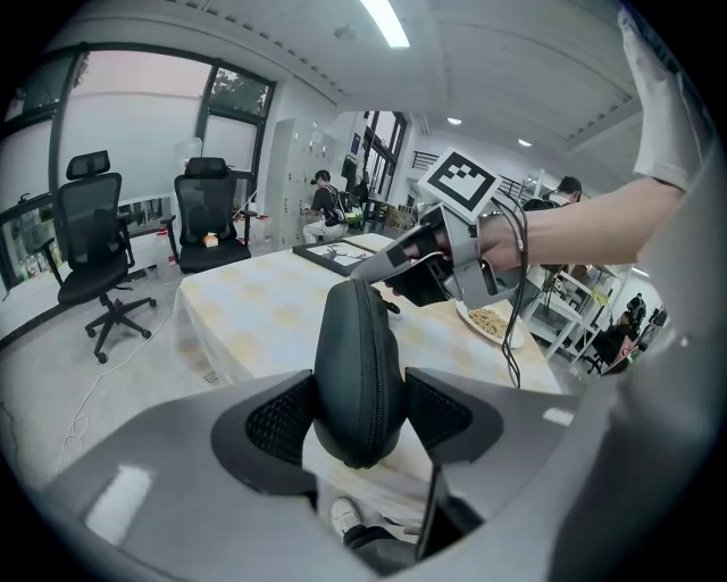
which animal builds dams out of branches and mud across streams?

Beavers build dams across streams.

So how far away from us is the point @ [357, 365] in this picture in cm? A rough figure will do.

9 centimeters.

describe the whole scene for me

A gripper holds a dark zippered case upright in front of a table with a checked cloth, and a person's arm reaches in with another device carrying a black and white marker. A plate of food and a dark flat frame or tray sit on the table. Behind it are two black office chairs by the windows, with a few people further back in the room.

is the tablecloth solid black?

No, it's a light cloth with a pale yellow and white pattern.

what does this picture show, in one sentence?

A wide-angle view of a gripper holding a dark zippered case near a cloth-covered table in a bright workspace.

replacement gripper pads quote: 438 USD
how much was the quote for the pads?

438 USD

